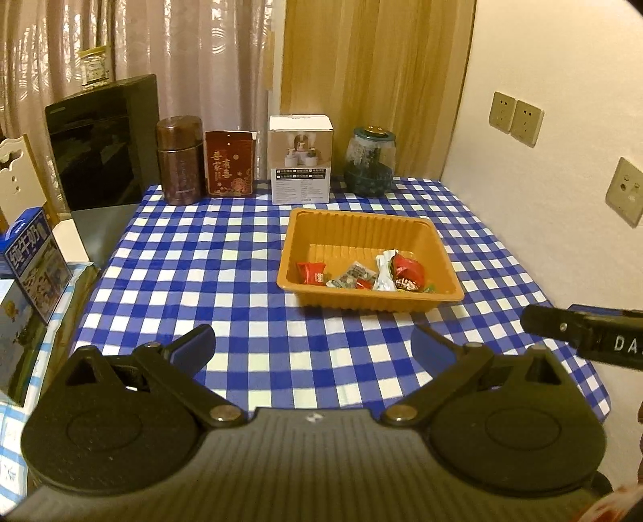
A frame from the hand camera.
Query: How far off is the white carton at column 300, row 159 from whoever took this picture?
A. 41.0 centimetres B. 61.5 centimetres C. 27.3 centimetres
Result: B
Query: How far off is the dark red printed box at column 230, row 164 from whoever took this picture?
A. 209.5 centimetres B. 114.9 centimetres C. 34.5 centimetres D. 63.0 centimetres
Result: D
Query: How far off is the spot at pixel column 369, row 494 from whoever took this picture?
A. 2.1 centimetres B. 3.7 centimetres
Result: B
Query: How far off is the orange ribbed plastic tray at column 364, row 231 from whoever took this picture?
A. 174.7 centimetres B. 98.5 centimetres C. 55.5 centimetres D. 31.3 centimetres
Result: C
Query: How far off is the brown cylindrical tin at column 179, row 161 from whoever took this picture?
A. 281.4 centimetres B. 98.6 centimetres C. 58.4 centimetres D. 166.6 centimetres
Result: C
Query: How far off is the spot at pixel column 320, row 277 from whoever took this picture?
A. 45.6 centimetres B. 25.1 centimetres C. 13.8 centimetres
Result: A
